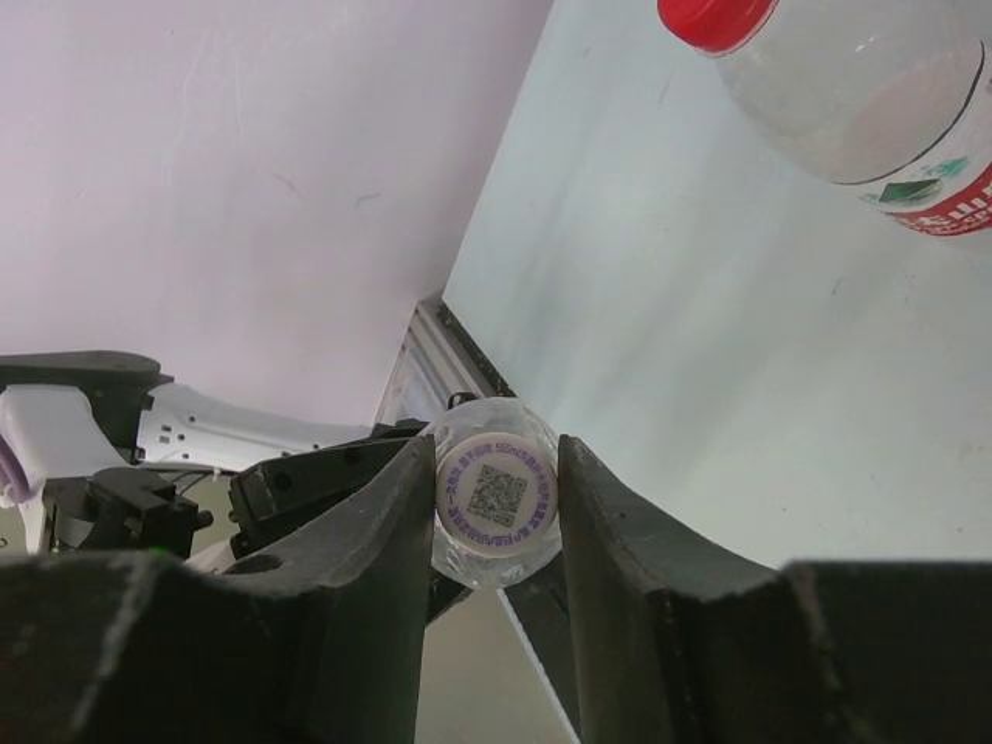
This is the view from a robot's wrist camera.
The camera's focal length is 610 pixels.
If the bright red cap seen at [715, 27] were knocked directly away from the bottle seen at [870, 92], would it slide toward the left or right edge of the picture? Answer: left
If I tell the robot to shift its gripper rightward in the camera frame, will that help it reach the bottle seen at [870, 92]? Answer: yes
